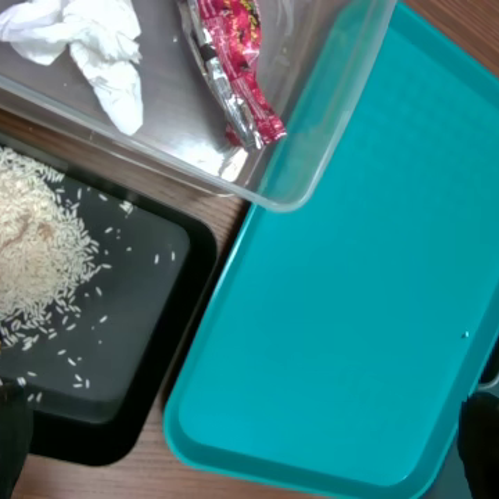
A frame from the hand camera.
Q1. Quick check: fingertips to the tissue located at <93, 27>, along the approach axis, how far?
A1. 21.4 cm

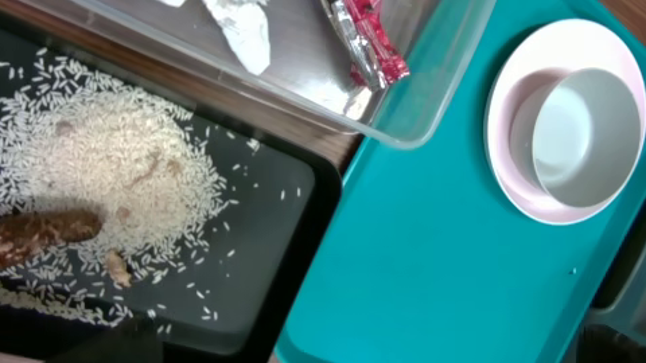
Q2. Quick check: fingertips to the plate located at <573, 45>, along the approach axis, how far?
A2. 34.0 cm

